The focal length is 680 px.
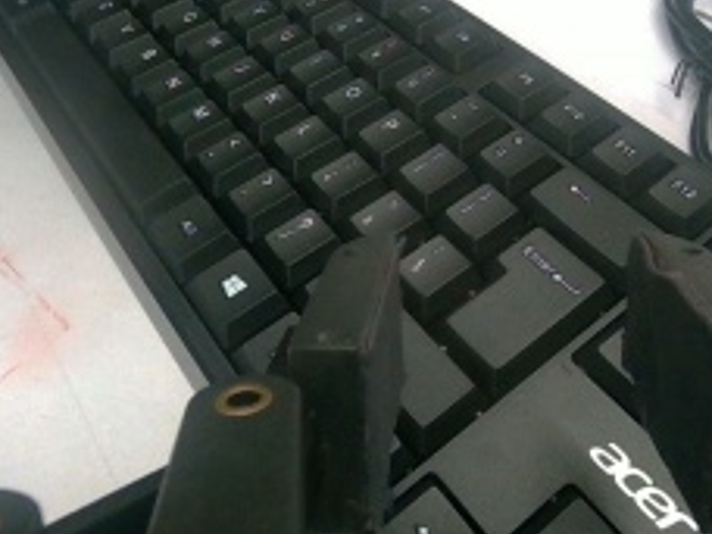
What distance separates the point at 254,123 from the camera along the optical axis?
0.645ft

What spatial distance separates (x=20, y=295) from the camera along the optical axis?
19.9 centimetres

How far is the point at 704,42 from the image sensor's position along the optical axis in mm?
209

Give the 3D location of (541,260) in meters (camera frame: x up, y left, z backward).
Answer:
(0.001, -0.043, -0.151)

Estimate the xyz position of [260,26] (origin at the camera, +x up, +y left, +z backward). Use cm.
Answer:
(7.8, 3.0, -22.4)

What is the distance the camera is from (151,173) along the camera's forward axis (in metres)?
0.192

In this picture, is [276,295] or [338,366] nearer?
[338,366]

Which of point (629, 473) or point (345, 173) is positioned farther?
point (345, 173)

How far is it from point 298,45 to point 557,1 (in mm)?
105

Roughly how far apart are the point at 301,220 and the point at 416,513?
0.077 m

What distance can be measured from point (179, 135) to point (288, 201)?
0.044m

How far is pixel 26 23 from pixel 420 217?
170 mm

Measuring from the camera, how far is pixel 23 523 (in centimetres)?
6.1

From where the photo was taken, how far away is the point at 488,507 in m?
0.126

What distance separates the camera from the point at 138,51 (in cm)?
22.9

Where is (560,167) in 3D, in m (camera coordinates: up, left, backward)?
(0.026, -0.053, -0.169)

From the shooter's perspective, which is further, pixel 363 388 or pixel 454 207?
pixel 454 207

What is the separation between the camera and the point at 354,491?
0.252 ft

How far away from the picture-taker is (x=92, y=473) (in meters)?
0.163

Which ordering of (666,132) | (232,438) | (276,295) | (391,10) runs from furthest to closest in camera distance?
(391,10), (666,132), (276,295), (232,438)

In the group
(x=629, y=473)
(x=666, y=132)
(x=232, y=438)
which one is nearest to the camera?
(x=232, y=438)

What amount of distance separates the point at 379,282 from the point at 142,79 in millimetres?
158

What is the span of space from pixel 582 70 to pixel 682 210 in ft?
0.296
